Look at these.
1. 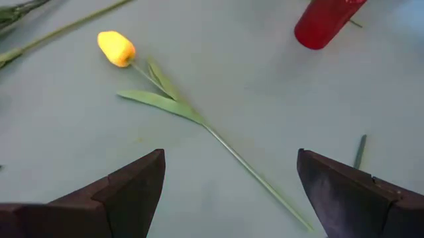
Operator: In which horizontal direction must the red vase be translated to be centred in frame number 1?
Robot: Left
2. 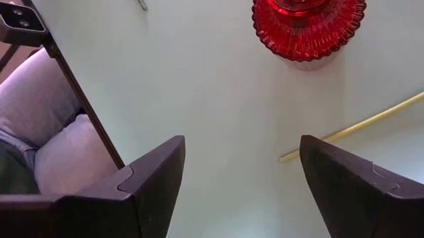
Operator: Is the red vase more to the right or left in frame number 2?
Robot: Right
